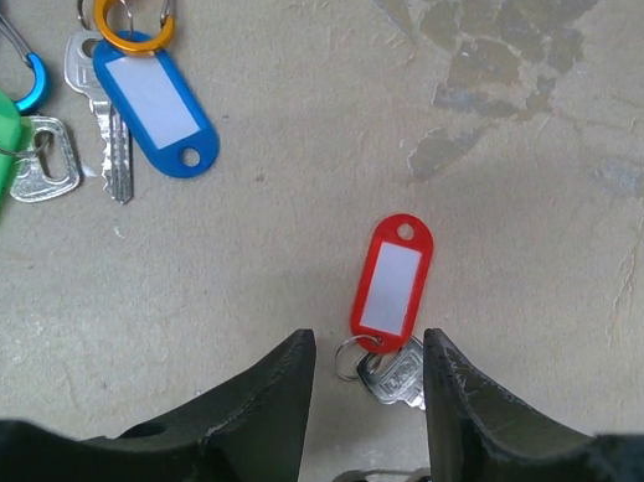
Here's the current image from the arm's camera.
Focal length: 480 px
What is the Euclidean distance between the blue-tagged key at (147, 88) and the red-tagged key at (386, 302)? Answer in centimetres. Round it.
10 centimetres
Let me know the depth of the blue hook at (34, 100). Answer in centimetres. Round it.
14 centimetres
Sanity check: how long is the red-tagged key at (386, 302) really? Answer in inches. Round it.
2 inches
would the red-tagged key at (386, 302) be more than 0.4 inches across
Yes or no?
Yes
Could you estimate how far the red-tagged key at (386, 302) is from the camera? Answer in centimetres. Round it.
17 centimetres
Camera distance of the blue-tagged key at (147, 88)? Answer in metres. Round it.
0.15 metres
